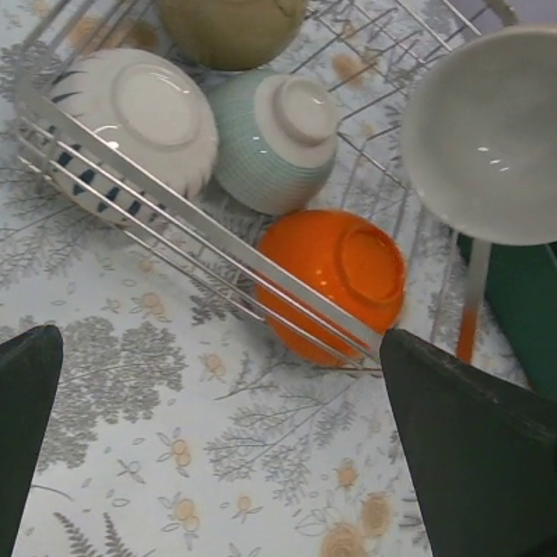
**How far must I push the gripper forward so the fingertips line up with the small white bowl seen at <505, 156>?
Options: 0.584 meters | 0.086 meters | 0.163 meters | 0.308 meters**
0.163 meters

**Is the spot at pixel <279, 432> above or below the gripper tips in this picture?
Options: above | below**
below

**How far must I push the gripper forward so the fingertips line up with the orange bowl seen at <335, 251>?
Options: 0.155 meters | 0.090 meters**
0.155 meters

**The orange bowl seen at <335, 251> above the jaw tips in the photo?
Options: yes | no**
yes

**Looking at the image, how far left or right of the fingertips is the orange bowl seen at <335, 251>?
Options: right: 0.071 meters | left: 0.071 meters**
right: 0.071 meters

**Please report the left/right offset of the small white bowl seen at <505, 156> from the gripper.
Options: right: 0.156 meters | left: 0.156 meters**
right: 0.156 meters

